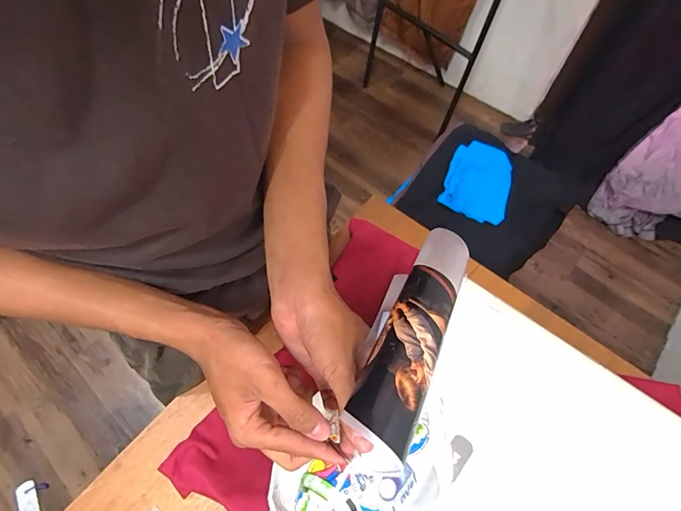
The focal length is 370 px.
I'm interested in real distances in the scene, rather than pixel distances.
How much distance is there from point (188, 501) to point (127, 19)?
1.975ft

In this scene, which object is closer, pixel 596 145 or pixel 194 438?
pixel 194 438

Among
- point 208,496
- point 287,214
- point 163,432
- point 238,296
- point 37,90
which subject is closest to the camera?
point 37,90

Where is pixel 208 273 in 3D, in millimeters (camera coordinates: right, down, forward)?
(-129, 17, 364)

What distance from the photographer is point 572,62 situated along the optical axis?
1582 mm

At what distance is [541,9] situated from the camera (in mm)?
1489

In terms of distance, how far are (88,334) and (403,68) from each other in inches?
79.69

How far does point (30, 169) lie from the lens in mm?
201

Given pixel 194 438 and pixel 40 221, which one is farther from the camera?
pixel 194 438

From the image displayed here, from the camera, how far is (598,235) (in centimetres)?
166.1

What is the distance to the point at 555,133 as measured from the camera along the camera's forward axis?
175.6cm

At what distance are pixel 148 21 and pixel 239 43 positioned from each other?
0.056m

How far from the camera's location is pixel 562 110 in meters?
1.696

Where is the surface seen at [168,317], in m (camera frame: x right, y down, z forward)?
(-0.139, 0.050, 0.303)

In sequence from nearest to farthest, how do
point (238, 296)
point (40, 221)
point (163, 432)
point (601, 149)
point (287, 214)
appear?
point (40, 221)
point (287, 214)
point (238, 296)
point (163, 432)
point (601, 149)

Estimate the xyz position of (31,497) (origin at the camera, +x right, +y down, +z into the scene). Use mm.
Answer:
(-457, 357, 553)

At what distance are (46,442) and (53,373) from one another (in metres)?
0.239

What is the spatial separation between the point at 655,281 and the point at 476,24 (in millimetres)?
1334

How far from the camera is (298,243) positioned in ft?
1.036

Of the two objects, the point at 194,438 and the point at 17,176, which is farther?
the point at 194,438

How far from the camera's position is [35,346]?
1450 millimetres

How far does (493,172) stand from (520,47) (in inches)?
41.55

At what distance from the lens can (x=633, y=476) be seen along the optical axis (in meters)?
0.431
